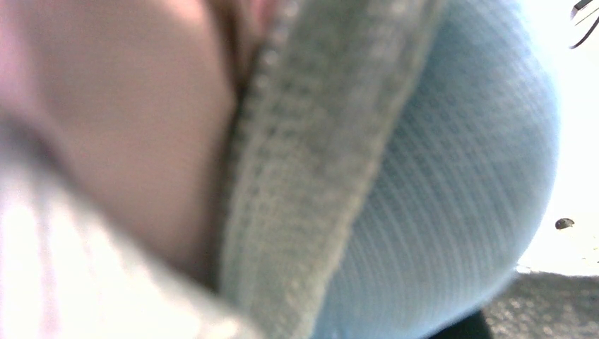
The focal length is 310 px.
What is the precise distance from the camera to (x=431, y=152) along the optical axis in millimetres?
57

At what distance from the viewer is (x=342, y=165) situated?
0.057m

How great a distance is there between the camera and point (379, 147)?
0.186ft

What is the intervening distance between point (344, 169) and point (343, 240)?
0.014m

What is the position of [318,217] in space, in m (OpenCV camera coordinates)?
(0.004, 0.009, 0.060)

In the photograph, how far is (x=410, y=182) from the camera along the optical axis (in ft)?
0.186

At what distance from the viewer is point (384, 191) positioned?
0.057 meters

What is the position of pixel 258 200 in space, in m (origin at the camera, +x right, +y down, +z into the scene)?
(-0.008, 0.005, 0.060)

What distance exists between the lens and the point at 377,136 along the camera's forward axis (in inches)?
2.23

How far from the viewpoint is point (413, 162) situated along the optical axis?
0.057 metres

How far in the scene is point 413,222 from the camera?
0.057 metres

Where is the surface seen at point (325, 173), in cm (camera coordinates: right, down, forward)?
(0.5, 0.0, 5.8)

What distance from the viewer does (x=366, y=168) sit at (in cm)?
5.7
